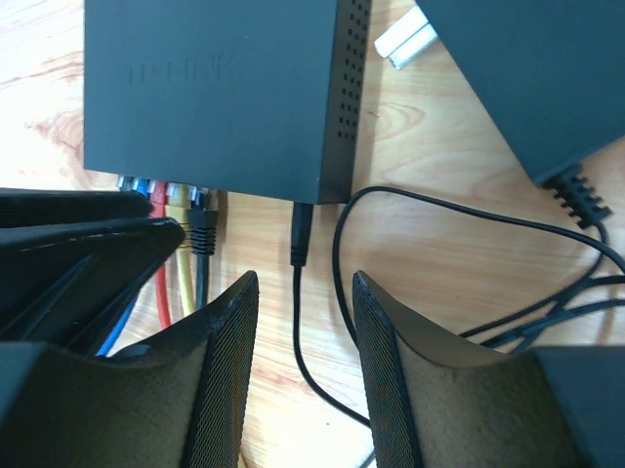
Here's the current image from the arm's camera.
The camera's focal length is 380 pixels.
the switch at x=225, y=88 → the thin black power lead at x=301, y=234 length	6.6 centimetres.
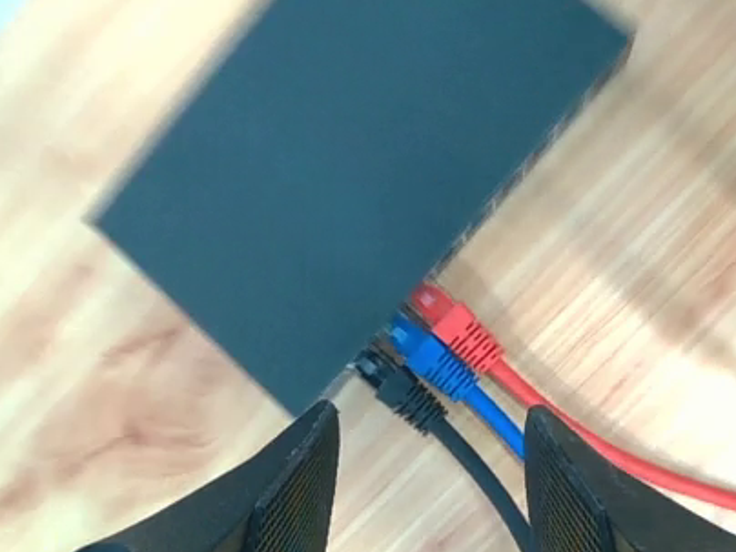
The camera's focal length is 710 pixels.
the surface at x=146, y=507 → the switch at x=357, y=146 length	15.5 centimetres.
